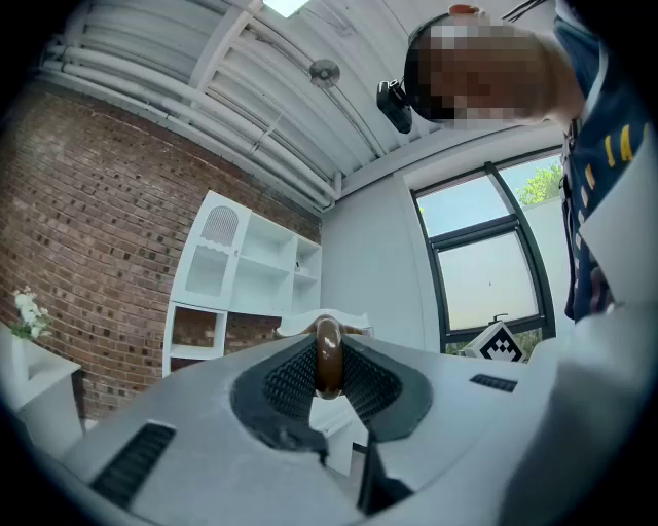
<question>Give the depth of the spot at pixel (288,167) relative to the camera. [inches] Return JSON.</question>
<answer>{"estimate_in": 54.8}</answer>
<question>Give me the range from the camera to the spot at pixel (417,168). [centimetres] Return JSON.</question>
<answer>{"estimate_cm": 131.9}</answer>
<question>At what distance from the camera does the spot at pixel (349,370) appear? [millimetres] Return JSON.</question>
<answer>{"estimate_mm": 91}</answer>
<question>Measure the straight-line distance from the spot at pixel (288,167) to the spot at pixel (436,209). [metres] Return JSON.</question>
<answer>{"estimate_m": 1.579}</answer>
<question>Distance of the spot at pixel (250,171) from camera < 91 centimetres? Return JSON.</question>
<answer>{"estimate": false}</answer>
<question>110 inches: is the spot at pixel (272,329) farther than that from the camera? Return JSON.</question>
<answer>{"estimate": false}</answer>
